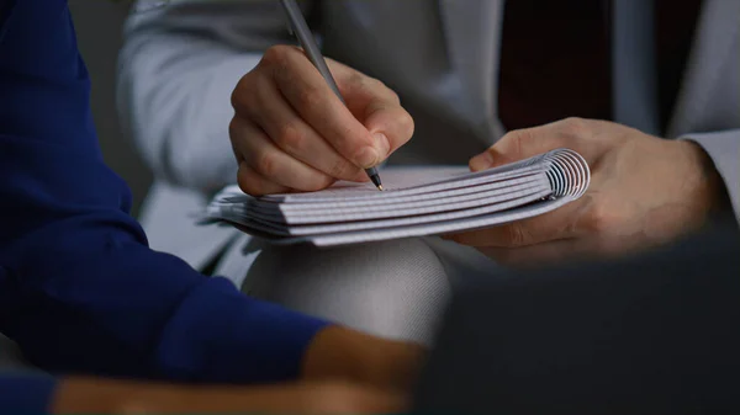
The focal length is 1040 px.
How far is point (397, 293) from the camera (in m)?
0.54
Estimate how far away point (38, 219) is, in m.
0.54
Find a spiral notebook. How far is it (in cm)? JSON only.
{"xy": [407, 201], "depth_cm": 50.1}
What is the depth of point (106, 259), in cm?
49.9
